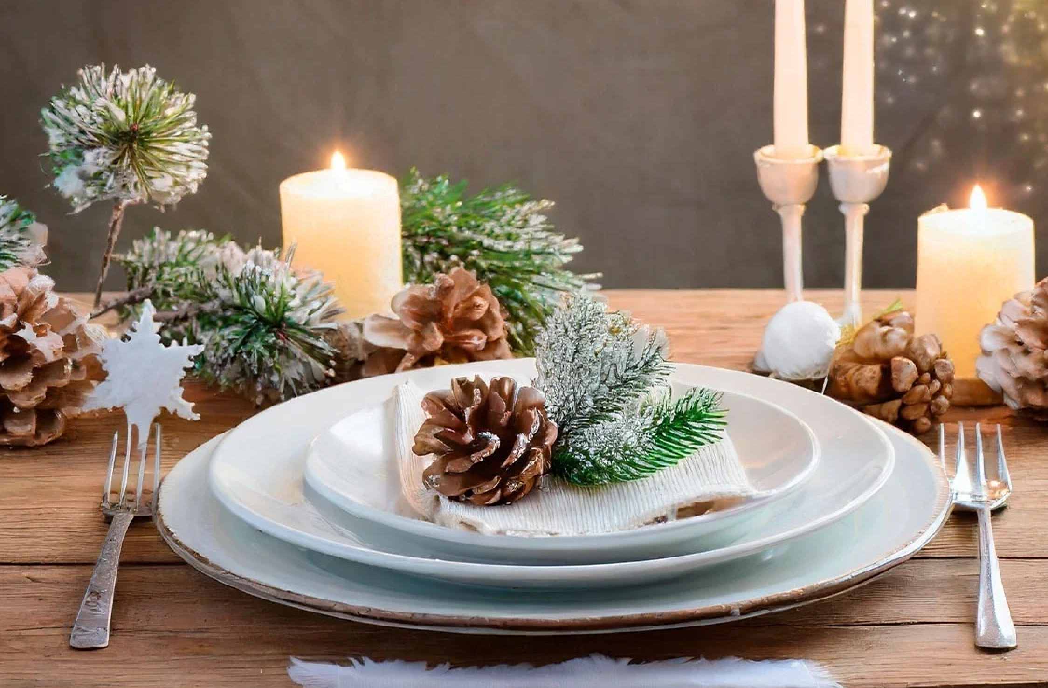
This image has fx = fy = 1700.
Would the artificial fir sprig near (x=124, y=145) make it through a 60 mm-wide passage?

No.

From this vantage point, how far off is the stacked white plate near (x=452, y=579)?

554 mm.

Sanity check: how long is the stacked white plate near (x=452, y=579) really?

271 mm.

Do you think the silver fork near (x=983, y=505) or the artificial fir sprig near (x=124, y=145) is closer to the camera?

The silver fork.

